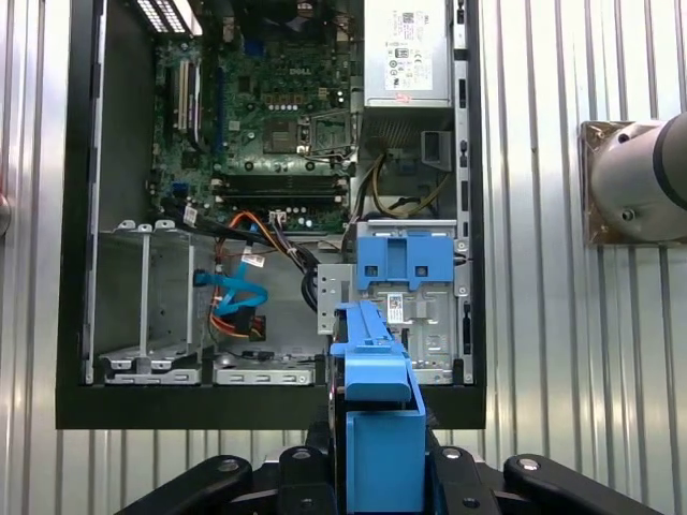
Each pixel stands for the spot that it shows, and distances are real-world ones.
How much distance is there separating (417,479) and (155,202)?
0.486 meters

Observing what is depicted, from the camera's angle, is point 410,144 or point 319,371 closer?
point 319,371

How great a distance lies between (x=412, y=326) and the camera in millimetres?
365

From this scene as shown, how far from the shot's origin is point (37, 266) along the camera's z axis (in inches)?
20.88

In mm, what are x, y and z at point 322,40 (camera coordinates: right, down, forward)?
(-21, -255, 485)

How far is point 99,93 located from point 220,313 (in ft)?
0.746

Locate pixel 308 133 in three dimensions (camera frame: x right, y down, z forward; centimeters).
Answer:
(-3.9, -15.6, 51.7)

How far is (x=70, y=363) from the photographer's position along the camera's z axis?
0.350 m

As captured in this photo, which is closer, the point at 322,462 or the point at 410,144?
the point at 322,462

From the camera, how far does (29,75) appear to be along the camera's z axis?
0.547 m

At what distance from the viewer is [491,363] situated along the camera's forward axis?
529 millimetres

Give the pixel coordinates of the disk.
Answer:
[376, 376]

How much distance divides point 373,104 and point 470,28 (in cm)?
10.9

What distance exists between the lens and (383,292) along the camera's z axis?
0.366 meters

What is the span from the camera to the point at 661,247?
0.538 m

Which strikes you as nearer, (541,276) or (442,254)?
(442,254)

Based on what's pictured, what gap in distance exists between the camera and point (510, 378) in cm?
52.8

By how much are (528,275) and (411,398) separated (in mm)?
468
